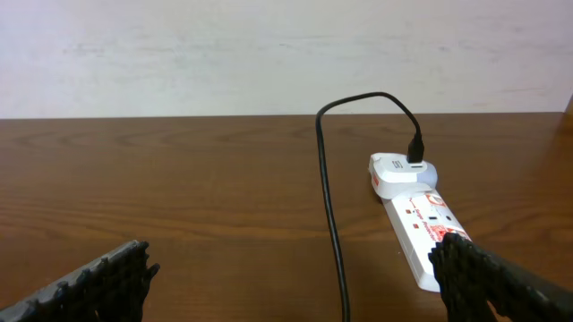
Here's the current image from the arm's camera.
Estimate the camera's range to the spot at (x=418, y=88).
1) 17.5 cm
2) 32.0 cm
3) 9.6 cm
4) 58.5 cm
4
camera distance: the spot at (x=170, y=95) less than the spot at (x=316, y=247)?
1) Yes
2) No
2
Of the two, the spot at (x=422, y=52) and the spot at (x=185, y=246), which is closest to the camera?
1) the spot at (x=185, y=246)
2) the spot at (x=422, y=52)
1
